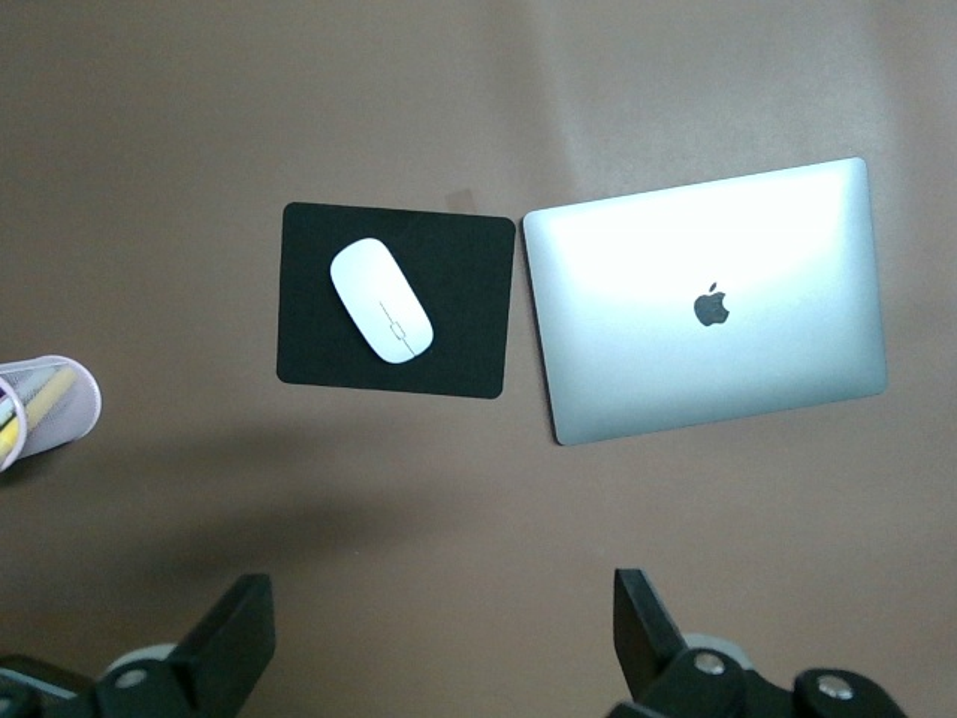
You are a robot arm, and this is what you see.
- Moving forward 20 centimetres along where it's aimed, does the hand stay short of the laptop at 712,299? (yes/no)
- Yes.
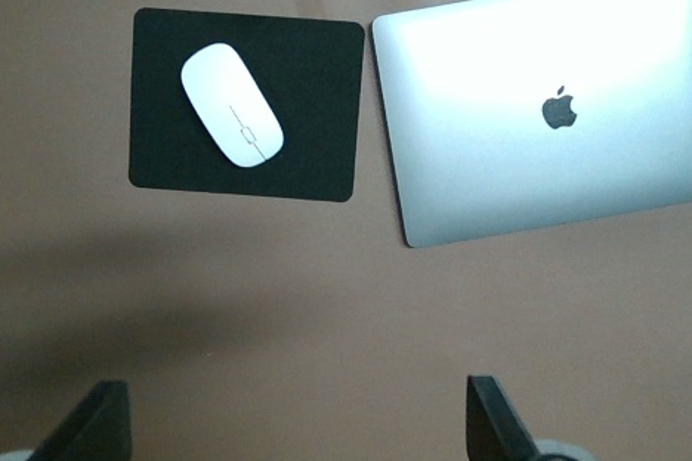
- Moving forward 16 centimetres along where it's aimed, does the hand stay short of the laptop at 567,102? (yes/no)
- Yes.
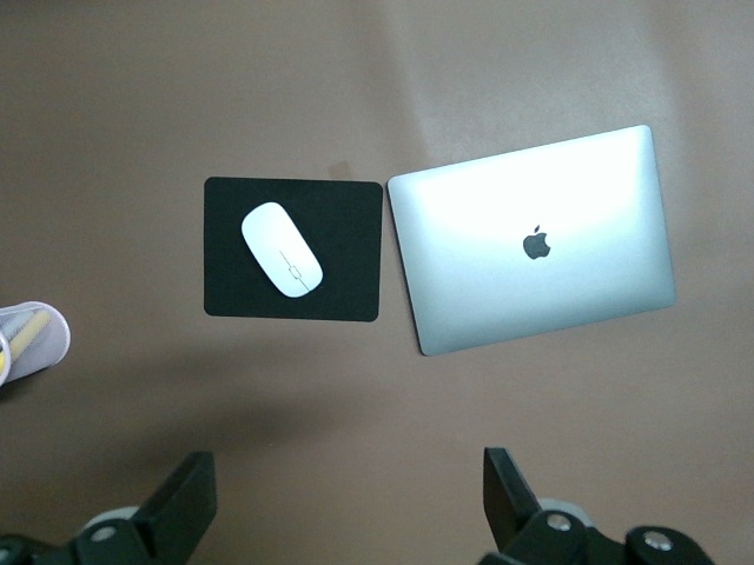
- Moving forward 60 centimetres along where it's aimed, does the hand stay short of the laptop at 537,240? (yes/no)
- No.
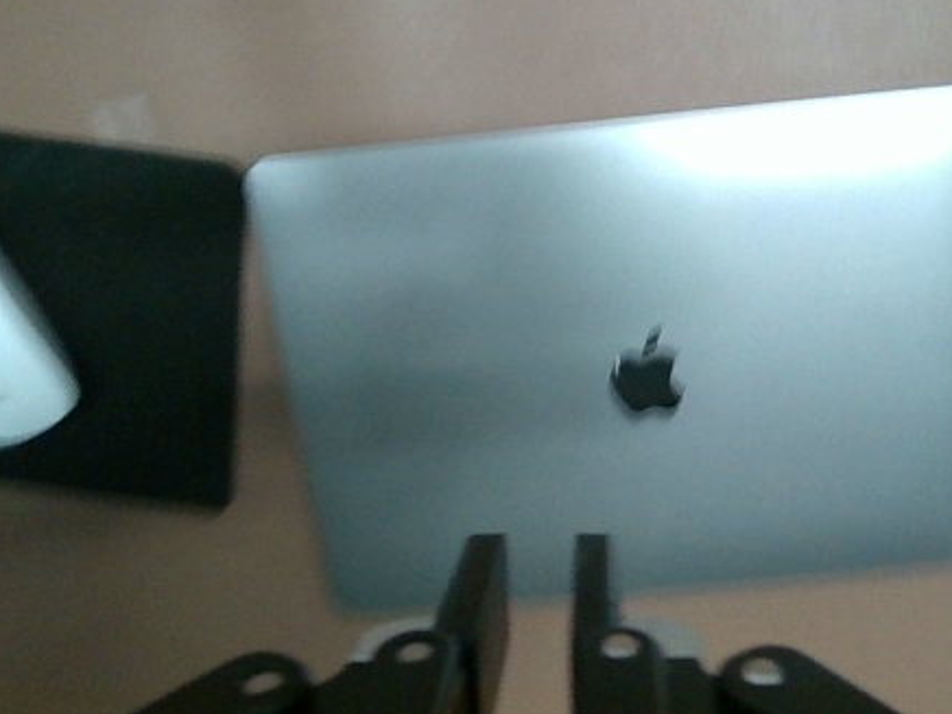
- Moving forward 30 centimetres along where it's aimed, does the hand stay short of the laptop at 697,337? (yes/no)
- No.
